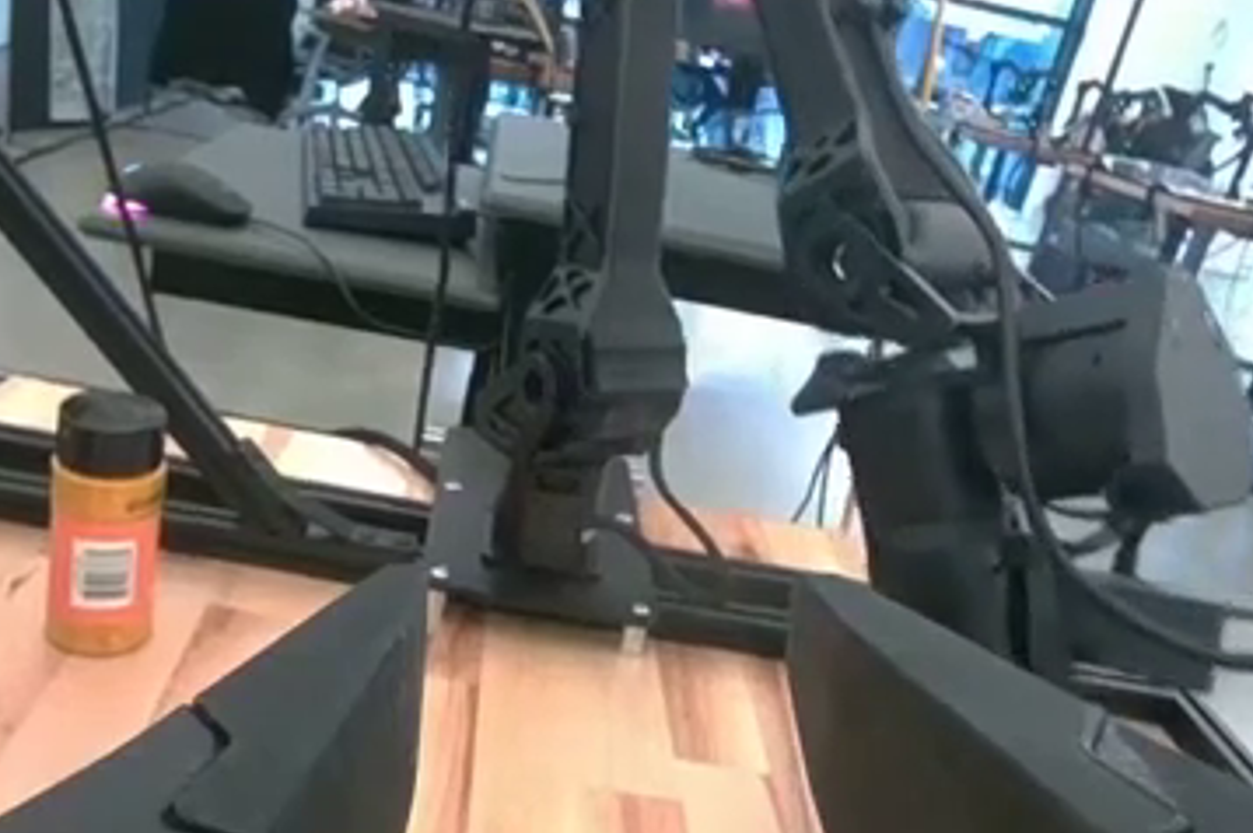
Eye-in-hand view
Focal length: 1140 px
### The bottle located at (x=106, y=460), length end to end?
Probably 11.6 cm.

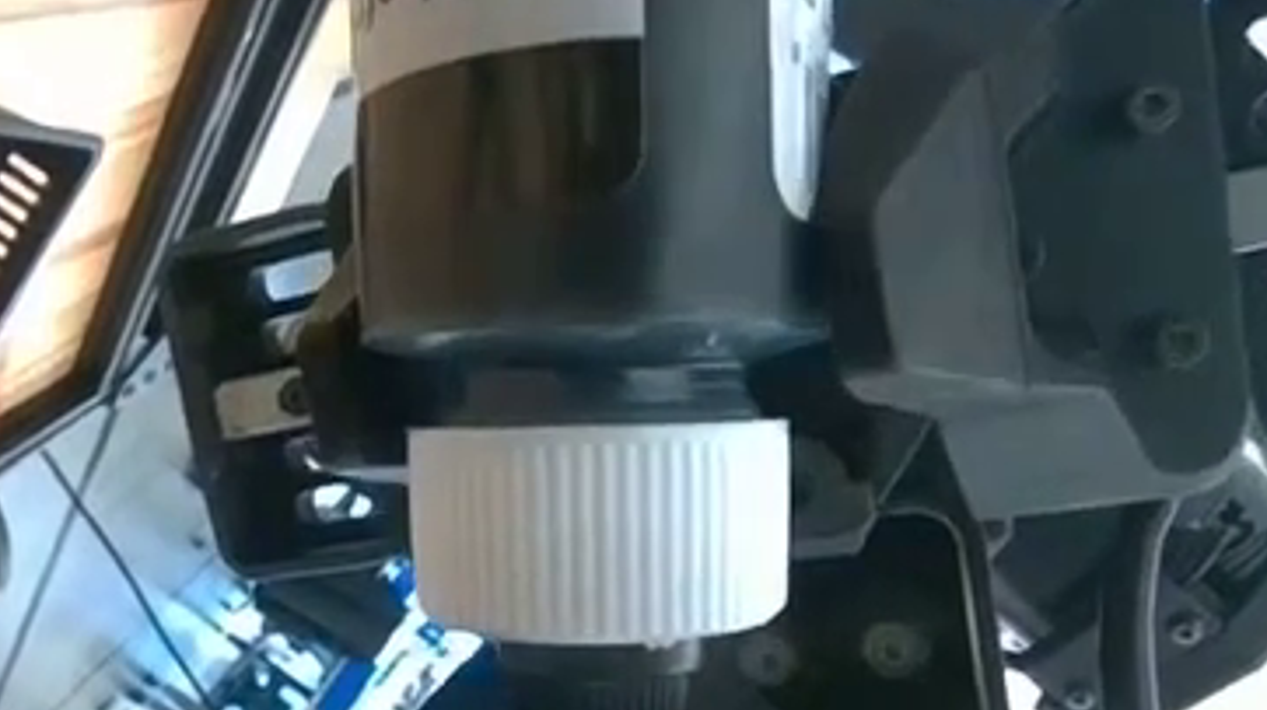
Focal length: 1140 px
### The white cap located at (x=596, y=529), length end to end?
Probably 3.0 cm.

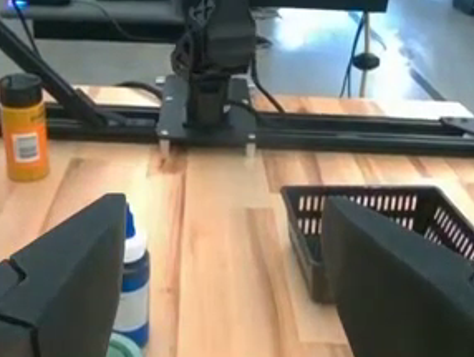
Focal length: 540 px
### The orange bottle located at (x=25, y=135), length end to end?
Probably 11.6 cm.

